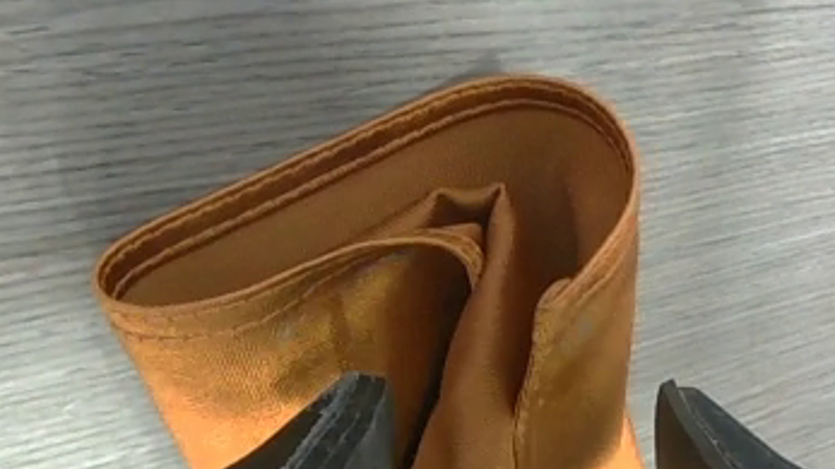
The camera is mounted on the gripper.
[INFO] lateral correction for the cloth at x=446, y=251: left by 0.013 metres
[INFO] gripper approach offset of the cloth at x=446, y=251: 0.032 metres
